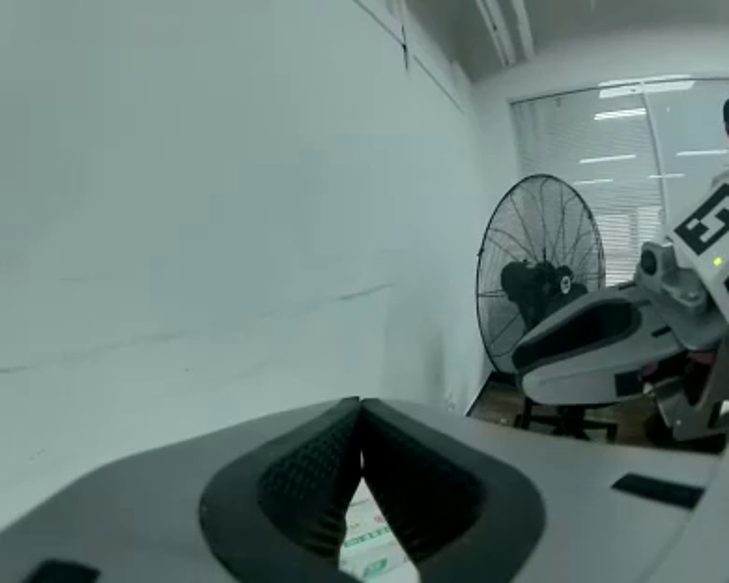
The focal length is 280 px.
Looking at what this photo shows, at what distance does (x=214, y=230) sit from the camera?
1.538 feet

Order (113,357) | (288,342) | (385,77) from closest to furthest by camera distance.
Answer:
(113,357) < (288,342) < (385,77)

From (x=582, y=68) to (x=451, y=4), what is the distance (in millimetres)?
1303

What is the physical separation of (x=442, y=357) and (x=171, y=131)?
1.35 meters

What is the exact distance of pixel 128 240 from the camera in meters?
0.35

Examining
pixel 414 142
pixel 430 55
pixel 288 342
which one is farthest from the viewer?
pixel 430 55

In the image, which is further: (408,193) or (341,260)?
(408,193)

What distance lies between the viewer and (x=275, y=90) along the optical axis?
0.54 m

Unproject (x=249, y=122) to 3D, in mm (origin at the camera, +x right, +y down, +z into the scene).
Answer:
(-241, -348, 497)

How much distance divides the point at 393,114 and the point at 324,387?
974 millimetres

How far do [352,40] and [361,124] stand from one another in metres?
0.32

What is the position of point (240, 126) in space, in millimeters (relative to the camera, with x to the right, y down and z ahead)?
(-253, -330, 481)

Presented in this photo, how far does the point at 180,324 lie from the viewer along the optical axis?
1.417ft

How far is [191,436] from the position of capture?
447mm

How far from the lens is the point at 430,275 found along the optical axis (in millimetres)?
1224

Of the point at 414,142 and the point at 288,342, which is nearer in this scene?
the point at 288,342

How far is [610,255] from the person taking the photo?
5.600 ft

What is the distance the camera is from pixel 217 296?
0.48 meters

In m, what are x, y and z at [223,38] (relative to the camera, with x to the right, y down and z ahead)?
(-0.296, -0.519, 0.409)

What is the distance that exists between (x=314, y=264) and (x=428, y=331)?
28.28 inches

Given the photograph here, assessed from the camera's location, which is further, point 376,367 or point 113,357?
point 376,367

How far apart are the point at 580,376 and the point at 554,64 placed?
2704mm

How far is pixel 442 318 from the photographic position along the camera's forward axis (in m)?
1.33
